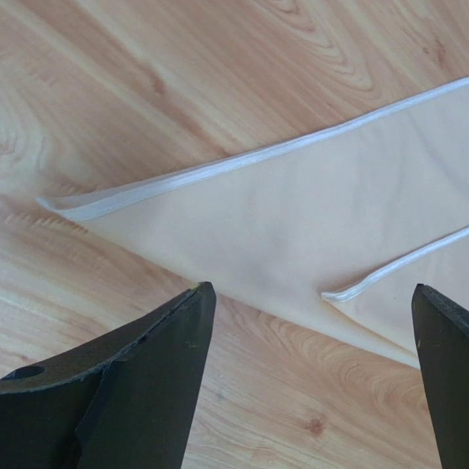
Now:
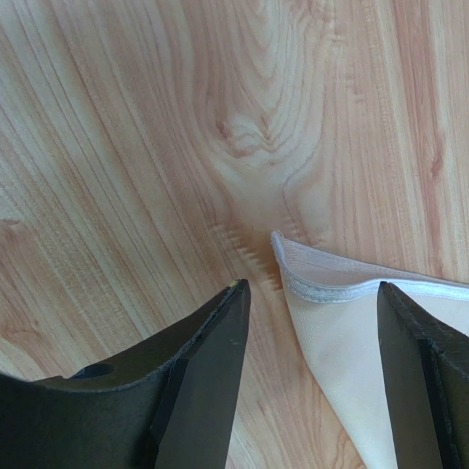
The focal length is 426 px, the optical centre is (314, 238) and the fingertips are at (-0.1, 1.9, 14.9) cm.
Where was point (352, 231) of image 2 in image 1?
[118, 166]
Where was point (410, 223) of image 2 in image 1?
[166, 135]
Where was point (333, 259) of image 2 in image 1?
[116, 190]
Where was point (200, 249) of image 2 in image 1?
[7, 235]
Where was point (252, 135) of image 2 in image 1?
out of view
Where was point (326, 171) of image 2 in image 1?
[65, 141]
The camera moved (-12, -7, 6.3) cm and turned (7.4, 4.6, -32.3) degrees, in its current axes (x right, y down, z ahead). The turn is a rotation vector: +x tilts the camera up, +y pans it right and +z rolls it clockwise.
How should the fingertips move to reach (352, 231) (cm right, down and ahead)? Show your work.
Match in image 1: (118, 166)
Lens distortion: small
With the camera's turn undone = (118, 166) rotated by (-7.4, -4.6, 32.3) degrees = (139, 114)
Parallax in x = 139 - 352 = -213 px
Pixels from centre = 139 - 314 = -175 px
Depth = (focal length * move right - pixels from centre * move ahead) / parallax = (426 * (-12) - (-175) * 6.3) / (-213) = (-5112 - (-1102.5)) / (-213) = -4009.5 / (-213) = 18.8 cm
Right of the camera = (x - centre x) * depth / focal length = (352 - 314) * 18.8 / 426 = 1.7 cm
Down from the camera = (y - centre y) * depth / focal length = (231 - 238) * 18.8 / 426 = -0.3 cm
From the fingertips = (right, down, depth) - fingertips = (1.7, -0.3, 18.8) - (-0.1, 1.9, 14.9) = (1.8, -2.2, 3.9) cm
Would the fingertips close on that exact spot? no
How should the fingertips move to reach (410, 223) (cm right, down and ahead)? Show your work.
Match in image 1: (166, 135)
Lens distortion: small
With the camera's turn undone = (166, 135) rotated by (-7.4, -4.6, 32.3) degrees = (197, 116)
Parallax in x = 197 - 410 = -213 px
Pixels from centre = 197 - 314 = -117 px
Depth = (focal length * move right - pixels from centre * move ahead) / parallax = (426 * (-12) - (-117) * 6.3) / (-213) = (-5112 - (-737.1)) / (-213) = -4374.9 / (-213) = 20.5 cm
Right of the camera = (x - centre x) * depth / focal length = (410 - 314) * 20.5 / 426 = 4.6 cm
Down from the camera = (y - centre y) * depth / focal length = (223 - 238) * 20.5 / 426 = -0.7 cm
From the fingertips = (right, down, depth) - fingertips = (4.6, -0.7, 20.5) - (-0.1, 1.9, 14.9) = (4.7, -2.6, 5.6) cm
Would the fingertips close on that exact spot? no
